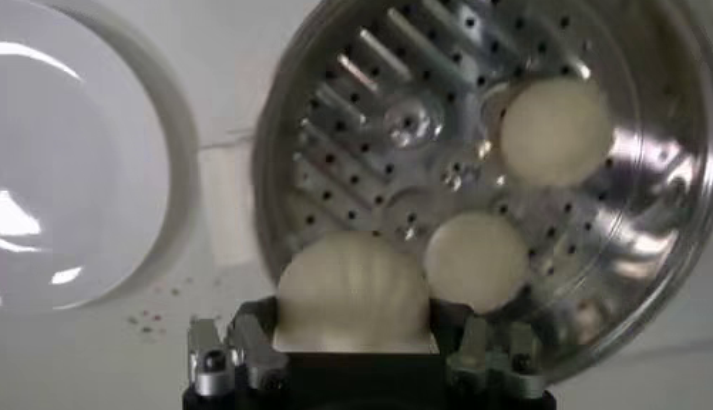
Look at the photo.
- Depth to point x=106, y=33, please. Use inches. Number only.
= 17.3
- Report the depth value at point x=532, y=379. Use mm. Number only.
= 153
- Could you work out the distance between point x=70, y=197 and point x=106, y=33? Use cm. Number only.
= 17.4
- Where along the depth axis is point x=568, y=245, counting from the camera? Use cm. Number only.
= 37.6
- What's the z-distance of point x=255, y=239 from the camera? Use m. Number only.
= 0.293
